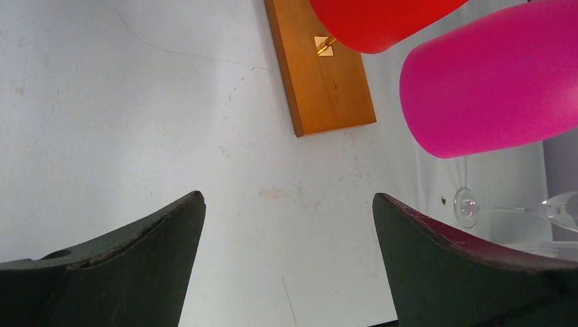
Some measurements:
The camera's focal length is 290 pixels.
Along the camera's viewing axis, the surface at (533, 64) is 13 cm out.
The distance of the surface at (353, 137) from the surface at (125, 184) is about 27 cm.
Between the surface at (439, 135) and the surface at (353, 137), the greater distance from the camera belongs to the surface at (353, 137).
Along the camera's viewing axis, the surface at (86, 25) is 26 cm out.
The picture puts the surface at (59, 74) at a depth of 24 cm.
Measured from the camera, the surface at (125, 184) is 26 cm away.
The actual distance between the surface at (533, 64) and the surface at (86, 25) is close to 33 cm.
